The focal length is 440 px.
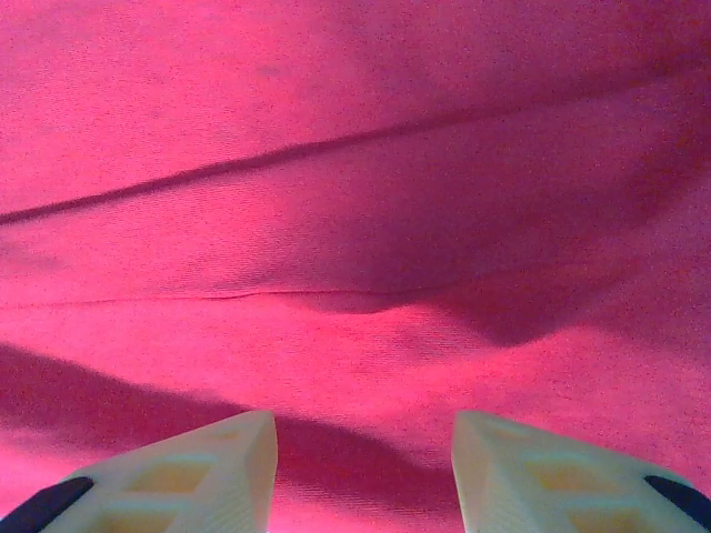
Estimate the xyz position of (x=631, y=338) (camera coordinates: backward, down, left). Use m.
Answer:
(-0.117, 0.018, -0.075)

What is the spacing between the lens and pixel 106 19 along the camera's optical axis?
138 mm

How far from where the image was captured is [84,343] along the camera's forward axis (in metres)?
0.155

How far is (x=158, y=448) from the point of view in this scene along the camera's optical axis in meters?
0.073

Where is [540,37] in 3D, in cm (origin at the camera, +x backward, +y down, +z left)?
(-11.4, -6.2, -4.8)

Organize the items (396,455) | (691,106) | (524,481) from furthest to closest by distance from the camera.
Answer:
1. (396,455)
2. (691,106)
3. (524,481)

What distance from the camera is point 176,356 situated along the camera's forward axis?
0.148 metres

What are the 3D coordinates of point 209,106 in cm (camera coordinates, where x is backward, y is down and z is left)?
(-13.5, -5.1, 4.6)

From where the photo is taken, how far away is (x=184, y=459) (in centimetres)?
7.0

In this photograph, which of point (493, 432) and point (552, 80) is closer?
point (493, 432)

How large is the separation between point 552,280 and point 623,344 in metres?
0.026

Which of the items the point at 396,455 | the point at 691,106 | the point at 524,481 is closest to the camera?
the point at 524,481

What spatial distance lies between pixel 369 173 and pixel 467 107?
3.3 centimetres

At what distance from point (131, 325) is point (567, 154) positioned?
0.484 feet

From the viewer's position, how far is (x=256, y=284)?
0.456 ft

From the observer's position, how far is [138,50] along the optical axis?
137 millimetres

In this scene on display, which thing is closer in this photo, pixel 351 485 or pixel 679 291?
pixel 679 291

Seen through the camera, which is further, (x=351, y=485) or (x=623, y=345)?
(x=351, y=485)

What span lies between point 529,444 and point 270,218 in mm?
96

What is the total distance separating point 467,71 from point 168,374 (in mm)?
135

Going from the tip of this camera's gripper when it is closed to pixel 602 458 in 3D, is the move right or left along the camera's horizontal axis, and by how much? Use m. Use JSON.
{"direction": "right", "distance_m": 0.038}

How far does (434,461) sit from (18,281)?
0.527ft

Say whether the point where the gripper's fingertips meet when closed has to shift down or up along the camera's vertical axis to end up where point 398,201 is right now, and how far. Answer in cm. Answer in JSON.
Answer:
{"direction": "up", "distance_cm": 5.5}

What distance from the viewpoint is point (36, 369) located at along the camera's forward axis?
159 millimetres

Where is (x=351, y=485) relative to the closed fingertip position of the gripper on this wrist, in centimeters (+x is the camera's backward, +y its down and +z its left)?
(-4.6, 3.4, 0.3)

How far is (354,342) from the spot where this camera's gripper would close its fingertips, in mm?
43

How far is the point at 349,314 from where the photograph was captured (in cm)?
13.3
